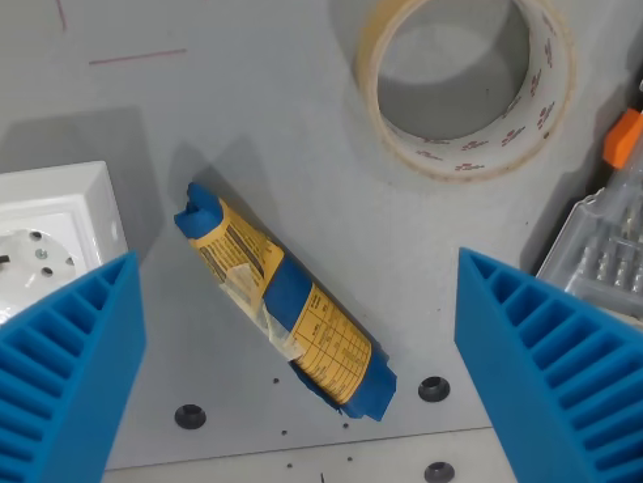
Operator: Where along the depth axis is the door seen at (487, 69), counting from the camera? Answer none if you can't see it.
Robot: none
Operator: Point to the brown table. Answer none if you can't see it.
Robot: none
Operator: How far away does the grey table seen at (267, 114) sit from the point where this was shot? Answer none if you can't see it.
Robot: About 0.378 m
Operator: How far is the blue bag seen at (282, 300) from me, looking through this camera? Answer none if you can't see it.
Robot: About 0.392 m
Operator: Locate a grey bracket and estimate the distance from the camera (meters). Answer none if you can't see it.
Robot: none
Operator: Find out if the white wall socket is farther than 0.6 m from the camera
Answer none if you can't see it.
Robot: No
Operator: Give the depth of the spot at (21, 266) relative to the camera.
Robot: About 0.370 m
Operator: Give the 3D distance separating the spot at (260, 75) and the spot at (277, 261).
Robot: About 0.092 m
